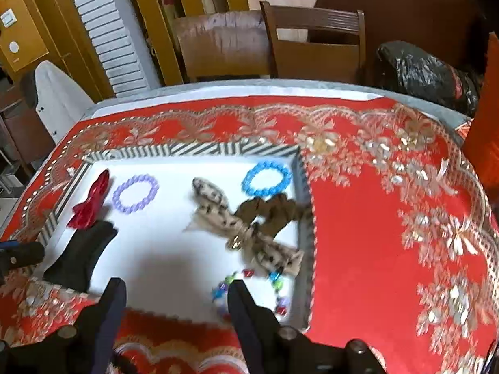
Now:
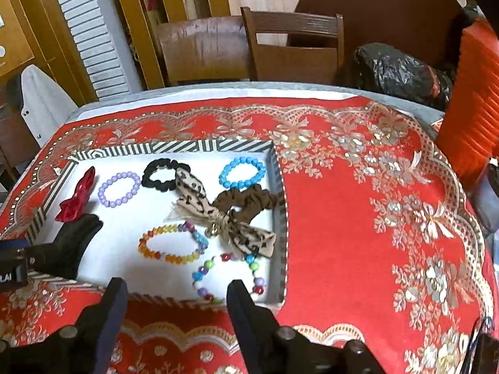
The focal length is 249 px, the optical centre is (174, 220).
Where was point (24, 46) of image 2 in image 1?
[38, 42]
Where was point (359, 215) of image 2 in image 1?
[387, 229]
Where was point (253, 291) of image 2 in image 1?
[276, 311]
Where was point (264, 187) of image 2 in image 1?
[289, 196]
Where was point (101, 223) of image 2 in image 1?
[115, 231]
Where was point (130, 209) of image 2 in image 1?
[146, 217]
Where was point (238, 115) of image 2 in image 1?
[261, 115]
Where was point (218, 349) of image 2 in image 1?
[235, 372]
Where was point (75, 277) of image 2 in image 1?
[87, 288]
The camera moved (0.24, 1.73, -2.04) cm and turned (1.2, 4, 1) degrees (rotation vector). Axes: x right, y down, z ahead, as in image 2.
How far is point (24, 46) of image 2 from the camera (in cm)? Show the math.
In image 1: (38, 42)
Lens distortion: too large to triangulate
Depth ≈ 77.8 cm
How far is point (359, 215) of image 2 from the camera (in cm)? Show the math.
In image 1: (387, 229)
Lens distortion: too large to triangulate
Depth ≈ 25.2 cm
